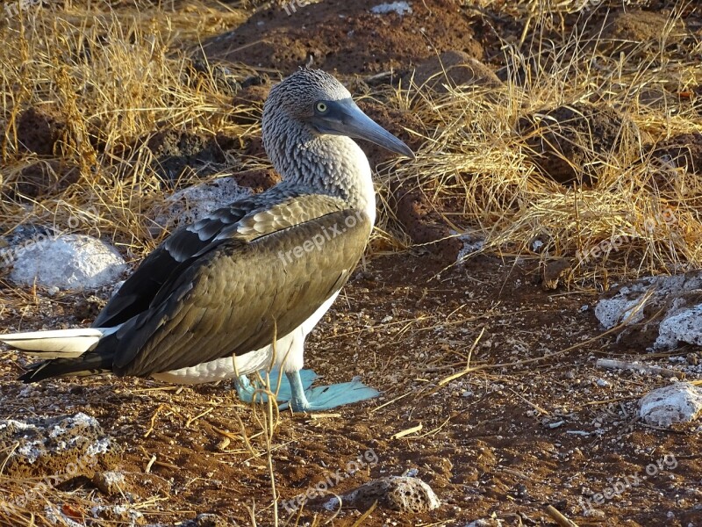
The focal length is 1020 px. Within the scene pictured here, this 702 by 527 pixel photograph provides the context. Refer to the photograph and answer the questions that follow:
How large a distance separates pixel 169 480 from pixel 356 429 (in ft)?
2.95

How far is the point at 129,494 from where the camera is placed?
12.7ft

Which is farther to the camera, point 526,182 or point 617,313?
point 526,182

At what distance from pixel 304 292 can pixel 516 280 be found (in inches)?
63.9

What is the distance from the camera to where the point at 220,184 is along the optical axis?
22.0ft

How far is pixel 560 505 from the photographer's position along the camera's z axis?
365 cm

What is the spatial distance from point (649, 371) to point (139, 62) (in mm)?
4247

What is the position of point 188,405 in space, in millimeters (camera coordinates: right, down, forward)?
(-782, 681, 4895)

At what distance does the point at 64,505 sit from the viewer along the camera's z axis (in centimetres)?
366

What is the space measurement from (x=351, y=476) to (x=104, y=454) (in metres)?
0.99

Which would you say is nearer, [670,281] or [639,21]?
[670,281]

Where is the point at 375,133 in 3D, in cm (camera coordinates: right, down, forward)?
(12, -66, 521)

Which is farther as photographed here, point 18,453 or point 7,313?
point 7,313

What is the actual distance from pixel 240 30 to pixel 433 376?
536cm

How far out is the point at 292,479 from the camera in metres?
4.05

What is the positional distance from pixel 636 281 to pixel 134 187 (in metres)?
3.39

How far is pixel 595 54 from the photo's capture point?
801 cm

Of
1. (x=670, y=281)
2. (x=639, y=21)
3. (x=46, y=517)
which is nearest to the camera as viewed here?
(x=46, y=517)

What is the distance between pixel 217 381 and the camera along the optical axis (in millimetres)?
5223

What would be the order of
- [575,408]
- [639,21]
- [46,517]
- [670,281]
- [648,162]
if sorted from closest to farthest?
[46,517]
[575,408]
[670,281]
[648,162]
[639,21]

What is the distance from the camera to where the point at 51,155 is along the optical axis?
23.9 feet

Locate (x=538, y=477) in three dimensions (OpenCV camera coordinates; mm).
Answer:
(721, 822, 3920)

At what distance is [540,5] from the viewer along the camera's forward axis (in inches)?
340
